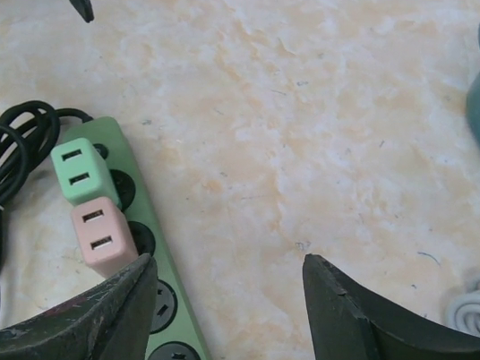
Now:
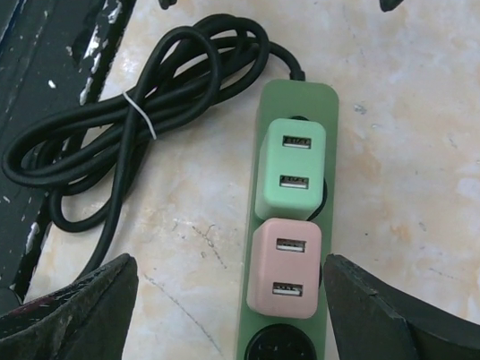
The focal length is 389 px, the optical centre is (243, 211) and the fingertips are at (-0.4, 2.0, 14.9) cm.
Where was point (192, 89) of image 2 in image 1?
[12, 162]
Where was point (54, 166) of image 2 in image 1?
out of view
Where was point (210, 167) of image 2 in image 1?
[57, 211]
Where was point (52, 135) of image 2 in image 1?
out of view
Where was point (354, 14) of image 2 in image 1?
[115, 65]
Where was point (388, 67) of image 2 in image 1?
[153, 87]
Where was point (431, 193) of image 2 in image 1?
[219, 150]
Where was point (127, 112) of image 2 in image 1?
out of view
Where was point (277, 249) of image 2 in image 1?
[86, 223]
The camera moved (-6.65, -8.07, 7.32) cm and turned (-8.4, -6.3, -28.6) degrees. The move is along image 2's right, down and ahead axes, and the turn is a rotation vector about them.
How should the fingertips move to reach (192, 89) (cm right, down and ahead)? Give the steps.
In image 1: (12, 162)
Lens distortion: small
Corrected for the turn = (12, 162) rotated by (8.4, 6.3, 28.6) degrees = (120, 13)
Shift in y = 13 - 89 = -76 px
Pixels from centre = 13 - 211 = -198 px
Depth = (focal length · move down - pixels from centre · move ahead) / shift = (389 · (-8.07) - (-198) · 7.32) / (-76) = (-3139.23 - (-1449.36)) / (-76) = -1689.87 / (-76) = 22.2 cm
Right of the camera = (x - centre x) · depth / focal length = (192 - 243) · 22.2 / 389 = -2.9 cm
Down from the camera = (y - centre y) · depth / focal length = (89 - 211) · 22.2 / 389 = -7.0 cm
Offset = (right, down, depth) - fingertips = (-2.9, -7.0, 22.2) - (-0.4, 2.0, 14.9) = (-2.5, -9.0, 7.3) cm
Between the fingers? no
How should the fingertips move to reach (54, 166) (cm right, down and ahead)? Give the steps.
In image 1: out of view, so can't triangulate
Depth by eye ≈ 21.3 cm
Right of the camera = (x - centre x) · depth / focal length = (54 - 243) · 21.3 / 389 = -10.3 cm
Down from the camera = (y - centre y) · depth / focal length = (166 - 211) · 21.3 / 389 = -2.5 cm
Offset = (right, down, depth) - fingertips = (-10.3, -2.5, 21.3) - (-0.4, 2.0, 14.9) = (-9.9, -4.5, 6.4) cm
Between the fingers? no
